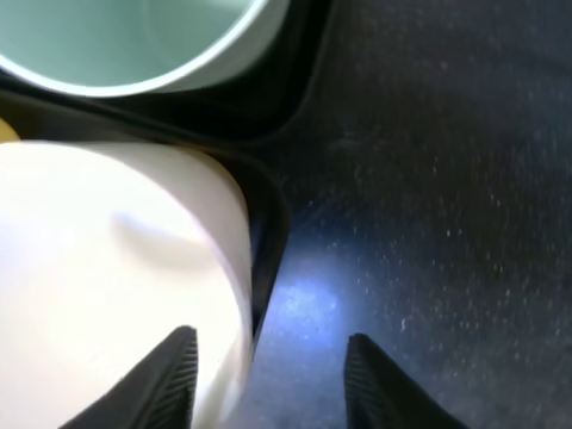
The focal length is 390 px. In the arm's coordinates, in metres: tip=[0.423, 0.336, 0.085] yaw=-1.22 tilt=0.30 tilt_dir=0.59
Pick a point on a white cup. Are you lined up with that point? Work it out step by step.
White cup: pixel (116, 266)
Where the gripper would land: (287, 266)
Offset right in the image ≈ -0.053 m
Offset up in the image ≈ 0.009 m
Image right, in the arm's axes = (cos(yaw), sin(yaw)) = (cos(-1.22), sin(-1.22)) = (0.344, -0.939)
Image up, in the arm's axes = (-sin(yaw), cos(yaw)) = (0.939, 0.344)
Move = offset right × image right + offset up × image up = -0.053 × (0.344, -0.939) + 0.009 × (0.939, 0.344) = (-0.010, 0.053) m
Goal = tip + move = (0.423, 0.336) + (-0.010, 0.053) = (0.413, 0.389) m
Length of the move = √((-0.010)² + 0.053²) = 0.054 m
Lined up (within 0.02 m)? 0.054 ≥ 0.02, so no
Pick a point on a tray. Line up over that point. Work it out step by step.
Tray: pixel (232, 113)
Where the gripper would land: (287, 266)
Offset right in the image ≈ -0.021 m
Offset up in the image ≈ 0.059 m
Image right, in the arm's axes = (cos(yaw), sin(yaw)) = (cos(-1.22), sin(-1.22)) = (0.344, -0.939)
Image up, in the arm's axes = (-sin(yaw), cos(yaw)) = (0.939, 0.344)
Move = offset right × image right + offset up × image up = -0.021 × (0.344, -0.939) + 0.059 × (0.939, 0.344) = (0.048, 0.040) m
Goal = tip + move = (0.423, 0.336) + (0.048, 0.040) = (0.471, 0.376) m
Length of the move = √(0.048² + 0.040²) = 0.062 m
Lined up before the move (within 0.02 m)? 0.062 ≥ 0.02, so no
